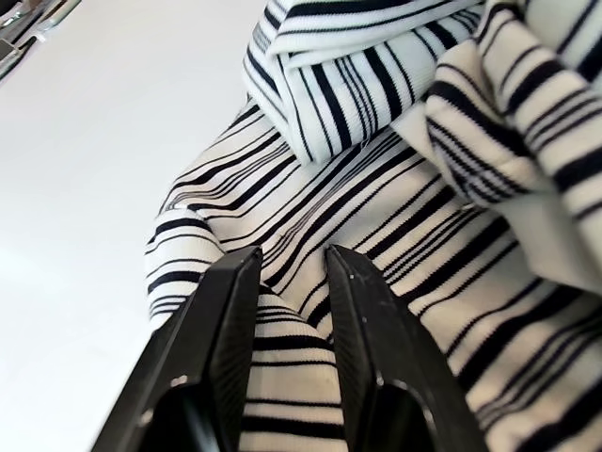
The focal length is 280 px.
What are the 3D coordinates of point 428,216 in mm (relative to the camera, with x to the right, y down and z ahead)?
(43, -9, 98)

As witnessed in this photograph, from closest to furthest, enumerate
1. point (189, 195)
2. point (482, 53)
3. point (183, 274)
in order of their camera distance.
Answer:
1. point (482, 53)
2. point (183, 274)
3. point (189, 195)

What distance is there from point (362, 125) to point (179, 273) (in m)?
0.083

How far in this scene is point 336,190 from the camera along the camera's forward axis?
0.375 feet

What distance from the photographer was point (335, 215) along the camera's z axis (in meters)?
0.111

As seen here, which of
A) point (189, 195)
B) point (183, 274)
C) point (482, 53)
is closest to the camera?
point (482, 53)

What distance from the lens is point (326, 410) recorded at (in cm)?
7.7

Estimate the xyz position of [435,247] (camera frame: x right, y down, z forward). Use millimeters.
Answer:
(44, 2, 94)

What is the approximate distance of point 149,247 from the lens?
0.379ft

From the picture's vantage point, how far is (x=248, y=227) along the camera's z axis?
12.5 centimetres

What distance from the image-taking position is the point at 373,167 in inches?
4.35

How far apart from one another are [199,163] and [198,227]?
0.048 m

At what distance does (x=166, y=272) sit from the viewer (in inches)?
3.97

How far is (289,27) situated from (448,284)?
0.100m

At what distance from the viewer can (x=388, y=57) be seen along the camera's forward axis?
96 mm

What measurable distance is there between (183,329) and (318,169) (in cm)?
8.5

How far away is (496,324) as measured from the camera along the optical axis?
0.254 feet

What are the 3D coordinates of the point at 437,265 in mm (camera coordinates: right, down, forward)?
(43, 7, 92)

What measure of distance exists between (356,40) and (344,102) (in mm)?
19

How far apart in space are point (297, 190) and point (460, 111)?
0.065 meters

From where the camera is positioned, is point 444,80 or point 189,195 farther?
point 189,195

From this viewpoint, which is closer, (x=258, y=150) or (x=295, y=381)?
(x=295, y=381)

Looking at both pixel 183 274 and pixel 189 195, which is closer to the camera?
pixel 183 274
